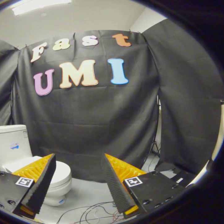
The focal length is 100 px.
The distance between the camera and the spot at (84,169) comes out to 82.6cm.
The z-distance from the camera to the spot at (3,142) is 30.9cm.
The depth of the black cloth wall at (91,124) is 82.4cm.
The z-distance from the camera to the spot at (67,56) is 80.7cm.
Judging by eye, the spot at (12,70) is 69.7cm from the camera.
Looking through the camera, the spot at (12,71) is about 69.3cm away.
From the lens, the spot at (29,95) is about 82.8cm away.
